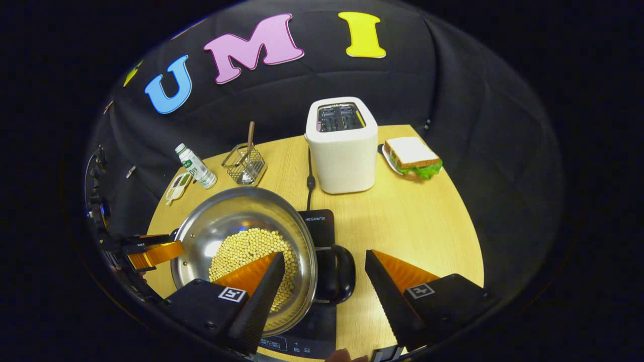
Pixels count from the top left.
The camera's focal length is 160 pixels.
Locate a wooden table and estimate the distance from the camera (inches).
Answer: (427, 221), 10.3 in
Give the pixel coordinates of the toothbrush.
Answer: not in the image
Where in the image do you see the sandwich, and how far from the camera (in inches)?
Answer: (413, 159), 11.9 in
Where in the image do you see a white toaster, and how far from the camera (in inches)?
Answer: (342, 146), 9.3 in
